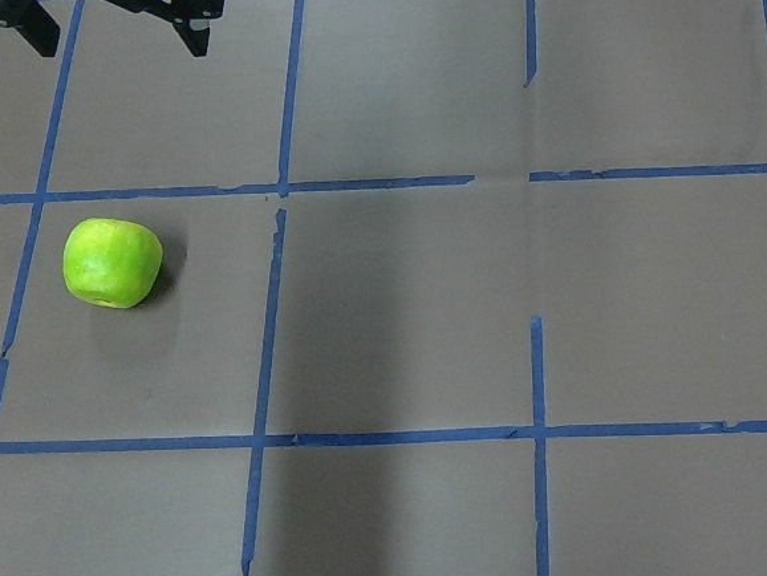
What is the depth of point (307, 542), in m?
0.761
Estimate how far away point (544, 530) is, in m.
0.751
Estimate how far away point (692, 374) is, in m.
0.799
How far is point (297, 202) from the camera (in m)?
0.889
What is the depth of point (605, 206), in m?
0.866
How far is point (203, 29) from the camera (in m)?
0.534
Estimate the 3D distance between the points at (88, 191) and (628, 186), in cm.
52.3
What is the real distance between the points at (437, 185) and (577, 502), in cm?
31.5
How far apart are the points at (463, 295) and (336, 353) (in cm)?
12.5
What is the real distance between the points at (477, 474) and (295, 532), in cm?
15.7
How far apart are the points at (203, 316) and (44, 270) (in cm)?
16.4
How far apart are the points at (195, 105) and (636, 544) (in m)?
0.594
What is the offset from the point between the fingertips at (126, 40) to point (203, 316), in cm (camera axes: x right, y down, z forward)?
-4.9, 20.5, 28.6
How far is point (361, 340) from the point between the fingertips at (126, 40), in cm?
36.5
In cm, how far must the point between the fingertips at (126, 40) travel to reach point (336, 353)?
36.6
